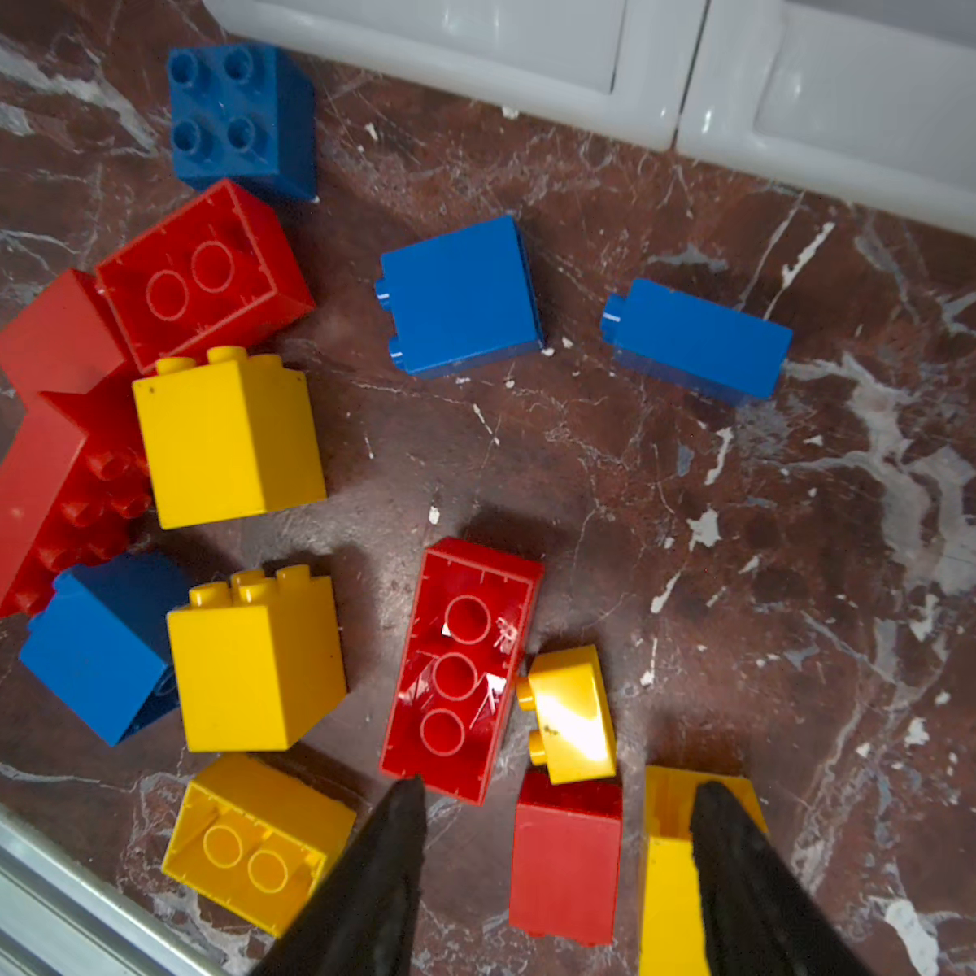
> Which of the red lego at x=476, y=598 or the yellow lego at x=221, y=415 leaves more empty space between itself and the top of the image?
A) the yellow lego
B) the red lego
B) the red lego
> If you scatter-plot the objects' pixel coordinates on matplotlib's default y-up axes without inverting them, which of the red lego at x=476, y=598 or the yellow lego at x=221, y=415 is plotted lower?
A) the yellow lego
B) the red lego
A) the yellow lego
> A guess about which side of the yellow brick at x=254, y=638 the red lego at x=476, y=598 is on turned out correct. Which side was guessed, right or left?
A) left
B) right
B) right
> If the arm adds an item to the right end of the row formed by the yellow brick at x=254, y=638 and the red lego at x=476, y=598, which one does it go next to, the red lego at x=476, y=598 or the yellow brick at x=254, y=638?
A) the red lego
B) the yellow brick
A) the red lego
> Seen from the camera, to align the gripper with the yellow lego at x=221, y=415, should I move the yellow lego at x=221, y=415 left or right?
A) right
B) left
A) right
